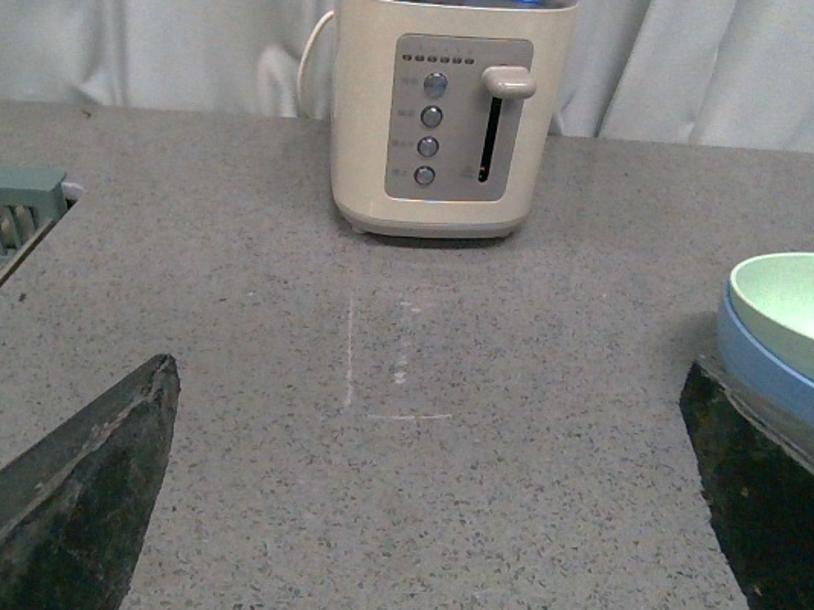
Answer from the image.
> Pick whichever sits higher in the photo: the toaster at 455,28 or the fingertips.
The toaster at 455,28
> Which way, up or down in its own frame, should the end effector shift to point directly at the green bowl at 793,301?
Down
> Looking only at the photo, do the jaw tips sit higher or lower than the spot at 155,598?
Higher
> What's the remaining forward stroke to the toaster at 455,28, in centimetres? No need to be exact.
Around 32 centimetres
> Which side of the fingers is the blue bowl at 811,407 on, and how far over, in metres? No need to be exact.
0.20 metres right
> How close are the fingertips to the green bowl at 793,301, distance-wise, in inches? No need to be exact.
Around 15 inches
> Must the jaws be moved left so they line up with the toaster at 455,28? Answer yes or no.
No
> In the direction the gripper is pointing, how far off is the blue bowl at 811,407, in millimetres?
Around 130 millimetres
